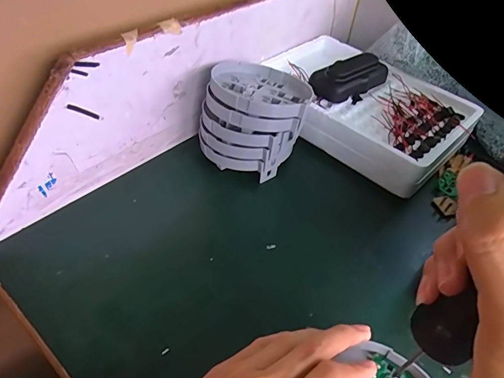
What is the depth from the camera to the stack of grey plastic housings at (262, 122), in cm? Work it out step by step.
Edges: (258, 64), (222, 170)
Actual span across the view ≈ 12.3 cm
Span in pixels = √((258 - 222)² + (170 - 64)²) = 112 px
Focal length ≈ 380 px
Depth = focal length · actual span / span in pixels = 380 · 12.3 / 112 = 41.7 cm
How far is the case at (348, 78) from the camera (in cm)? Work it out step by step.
Edges: (316, 96), (384, 64)
Actual span across the view ≈ 9.1 cm
Span in pixels = √((384 - 316)² + (96 - 64)²) = 75 px
Depth = focal length · actual span / span in pixels = 380 · 9.1 / 75 = 46.1 cm
